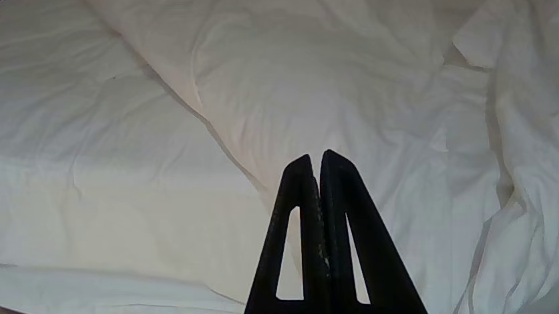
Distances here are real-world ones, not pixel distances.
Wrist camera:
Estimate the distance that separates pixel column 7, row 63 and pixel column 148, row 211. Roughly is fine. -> ~333 mm
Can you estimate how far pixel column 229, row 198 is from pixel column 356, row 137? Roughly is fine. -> ~160 mm
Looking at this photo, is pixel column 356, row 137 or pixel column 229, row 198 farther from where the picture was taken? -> pixel column 229, row 198
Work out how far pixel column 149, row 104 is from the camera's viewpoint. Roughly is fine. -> ~541 mm
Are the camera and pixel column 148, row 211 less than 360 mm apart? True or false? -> false
